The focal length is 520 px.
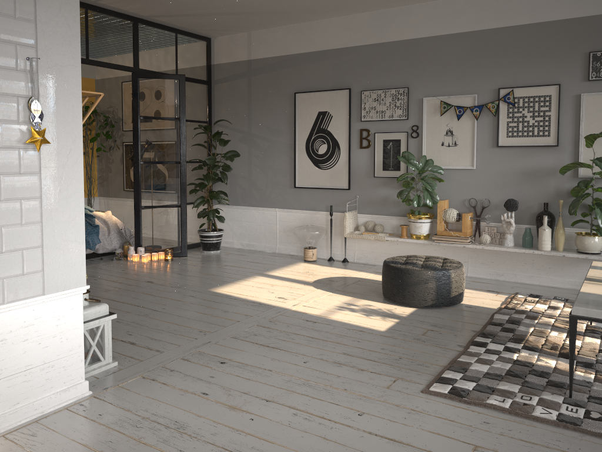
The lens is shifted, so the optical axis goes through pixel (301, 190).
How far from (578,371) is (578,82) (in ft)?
9.99

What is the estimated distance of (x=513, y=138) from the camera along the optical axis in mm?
5332

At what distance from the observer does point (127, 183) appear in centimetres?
863

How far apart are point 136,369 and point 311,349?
3.66ft

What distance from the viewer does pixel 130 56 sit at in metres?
6.35

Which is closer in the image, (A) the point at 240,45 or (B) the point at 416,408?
(B) the point at 416,408

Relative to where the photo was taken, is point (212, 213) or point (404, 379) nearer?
point (404, 379)

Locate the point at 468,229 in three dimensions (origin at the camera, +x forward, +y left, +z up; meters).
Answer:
(5.41, -1.74, -0.41)

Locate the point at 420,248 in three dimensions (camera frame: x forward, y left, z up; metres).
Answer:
(5.95, -1.37, -0.66)

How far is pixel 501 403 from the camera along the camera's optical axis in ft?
8.70

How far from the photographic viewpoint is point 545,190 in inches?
205

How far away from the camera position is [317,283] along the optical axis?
5.28 meters

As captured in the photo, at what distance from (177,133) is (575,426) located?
531 cm

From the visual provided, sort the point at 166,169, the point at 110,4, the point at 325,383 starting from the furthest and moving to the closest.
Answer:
the point at 166,169 > the point at 110,4 > the point at 325,383

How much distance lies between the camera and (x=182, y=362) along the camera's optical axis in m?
3.24

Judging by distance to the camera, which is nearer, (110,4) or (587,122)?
(587,122)

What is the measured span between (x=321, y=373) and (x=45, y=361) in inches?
59.0

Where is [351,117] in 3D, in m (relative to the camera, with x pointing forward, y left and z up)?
(6.35, -0.62, 0.89)

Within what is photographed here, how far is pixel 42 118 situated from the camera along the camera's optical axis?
249cm

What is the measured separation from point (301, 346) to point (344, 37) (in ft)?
13.4

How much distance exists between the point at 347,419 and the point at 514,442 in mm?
758

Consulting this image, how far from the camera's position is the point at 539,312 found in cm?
424

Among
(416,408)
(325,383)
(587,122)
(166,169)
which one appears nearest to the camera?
(416,408)
